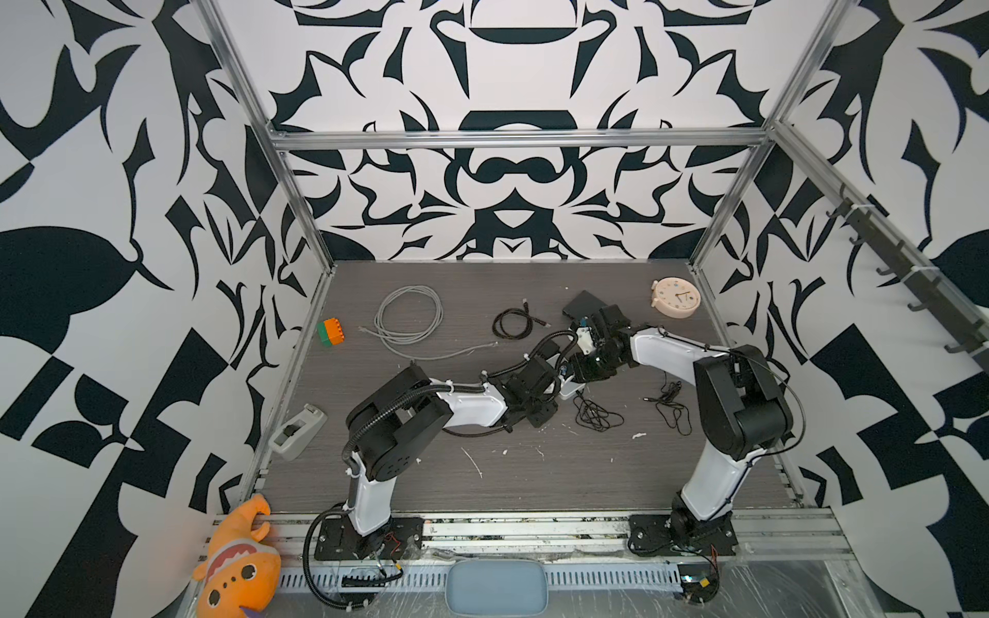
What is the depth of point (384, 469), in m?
0.49
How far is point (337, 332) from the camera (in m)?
1.04
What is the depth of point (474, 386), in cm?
63.9
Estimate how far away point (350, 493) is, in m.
0.57
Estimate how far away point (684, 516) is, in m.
0.67
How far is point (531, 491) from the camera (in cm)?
81.4
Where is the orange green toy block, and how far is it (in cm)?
(330, 331), 105.5 cm
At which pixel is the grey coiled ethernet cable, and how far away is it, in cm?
(391, 338), 104.9 cm
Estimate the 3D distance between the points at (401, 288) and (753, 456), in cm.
91.2
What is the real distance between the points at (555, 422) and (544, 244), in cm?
57.5
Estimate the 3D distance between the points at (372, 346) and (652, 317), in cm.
78.2
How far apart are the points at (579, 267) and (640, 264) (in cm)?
19.6
